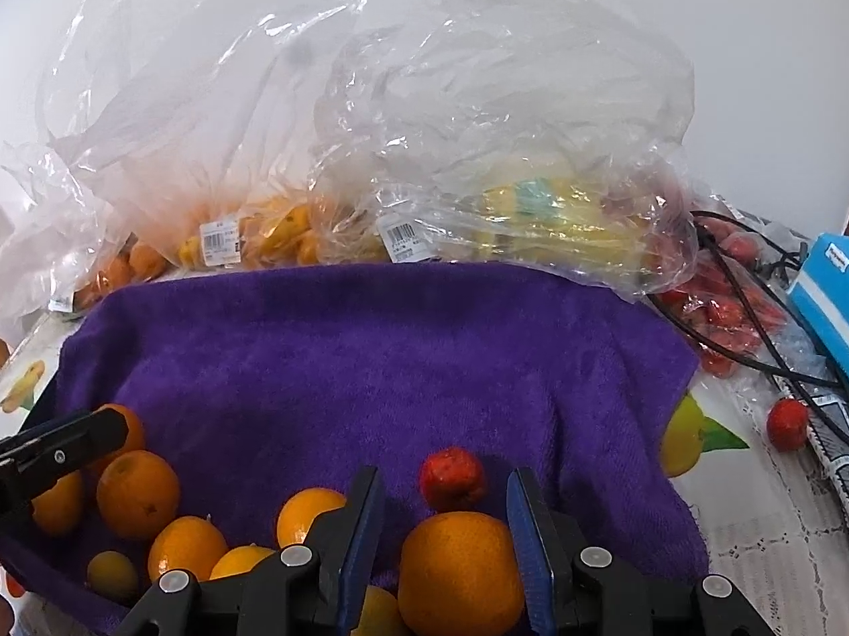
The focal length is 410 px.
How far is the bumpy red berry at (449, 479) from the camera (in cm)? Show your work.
Real span ≈ 2.4 cm
Endpoints: (418, 485), (483, 473)
Apparent span = √((483 - 418)² + (485 - 473)²) = 66 px
Depth = focal length · real span / apparent span = 410 · 2.4 / 66 = 14.9 cm
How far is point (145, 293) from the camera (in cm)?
23.6
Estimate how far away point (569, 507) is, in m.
0.14
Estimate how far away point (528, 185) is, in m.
0.19
